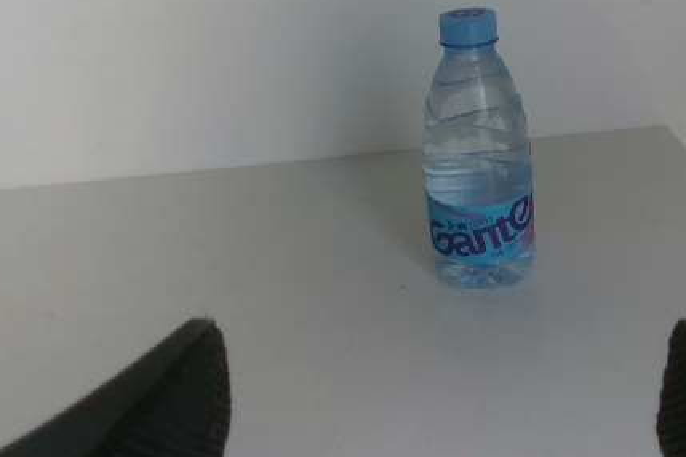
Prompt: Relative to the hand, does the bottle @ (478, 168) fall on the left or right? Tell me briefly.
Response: Measured against the claw, the bottle @ (478, 168) lies right.

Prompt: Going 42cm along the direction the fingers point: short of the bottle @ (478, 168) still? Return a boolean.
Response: False

